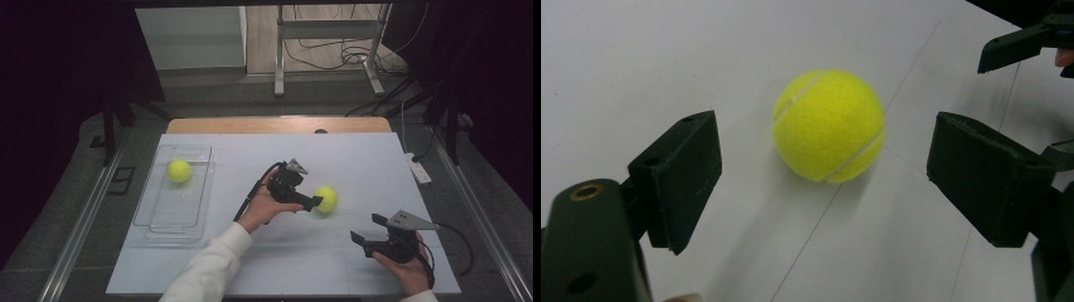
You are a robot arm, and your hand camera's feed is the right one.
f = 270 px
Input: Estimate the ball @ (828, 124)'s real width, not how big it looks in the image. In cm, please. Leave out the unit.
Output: 6.2
